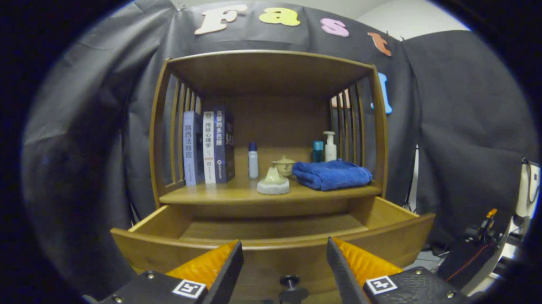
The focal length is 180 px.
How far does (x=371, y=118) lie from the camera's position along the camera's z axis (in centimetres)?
80.7

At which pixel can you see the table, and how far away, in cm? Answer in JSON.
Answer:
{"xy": [215, 194], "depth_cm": 38.4}

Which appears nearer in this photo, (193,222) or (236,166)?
(193,222)

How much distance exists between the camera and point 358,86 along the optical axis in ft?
1.622

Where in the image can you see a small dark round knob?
(290, 282)

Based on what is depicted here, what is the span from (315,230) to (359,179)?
189mm

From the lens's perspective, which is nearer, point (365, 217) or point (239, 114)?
point (365, 217)

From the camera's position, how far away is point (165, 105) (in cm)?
62.0

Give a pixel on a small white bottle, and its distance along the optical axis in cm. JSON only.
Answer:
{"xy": [253, 160], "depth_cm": 59.0}

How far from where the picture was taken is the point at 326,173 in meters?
0.390

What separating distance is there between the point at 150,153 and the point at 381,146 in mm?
536

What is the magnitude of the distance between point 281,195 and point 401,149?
2.811 feet

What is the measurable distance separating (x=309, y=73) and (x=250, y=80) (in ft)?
0.629

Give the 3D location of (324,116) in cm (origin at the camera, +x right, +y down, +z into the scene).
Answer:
(22.7, -18.4, 72.8)

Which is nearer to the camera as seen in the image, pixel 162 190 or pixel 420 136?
pixel 162 190

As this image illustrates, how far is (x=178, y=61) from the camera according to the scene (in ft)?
1.158

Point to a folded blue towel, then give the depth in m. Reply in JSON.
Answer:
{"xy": [332, 174], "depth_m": 0.389}

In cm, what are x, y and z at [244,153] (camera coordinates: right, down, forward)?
(-10.3, 0.7, 69.2)

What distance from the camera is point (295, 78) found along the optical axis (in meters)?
0.531

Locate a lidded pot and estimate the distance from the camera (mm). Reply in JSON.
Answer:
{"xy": [285, 165], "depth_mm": 581}

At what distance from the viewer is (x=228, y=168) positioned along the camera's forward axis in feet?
1.879

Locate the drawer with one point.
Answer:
(275, 244)

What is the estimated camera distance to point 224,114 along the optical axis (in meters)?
0.529
